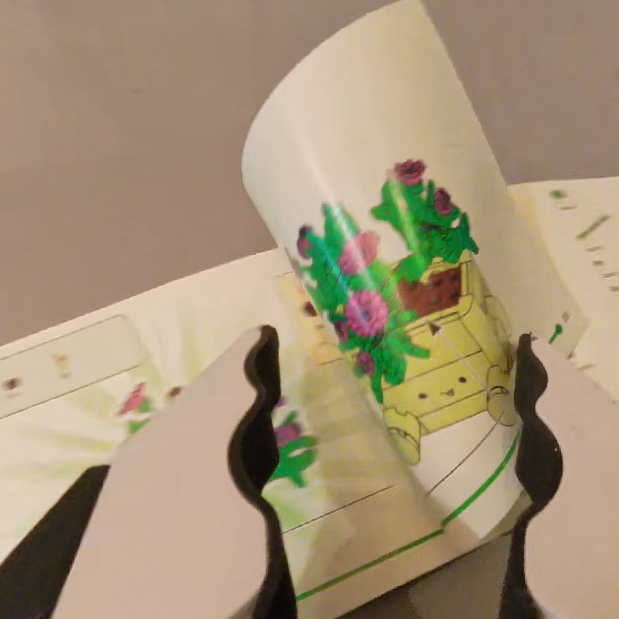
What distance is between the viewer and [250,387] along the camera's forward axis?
0.369 feet

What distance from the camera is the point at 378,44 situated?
14.5cm

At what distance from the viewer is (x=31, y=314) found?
0.631 ft

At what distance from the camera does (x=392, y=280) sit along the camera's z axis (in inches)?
5.24

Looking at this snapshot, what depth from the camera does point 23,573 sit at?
3.05 inches

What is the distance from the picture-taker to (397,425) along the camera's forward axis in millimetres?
136
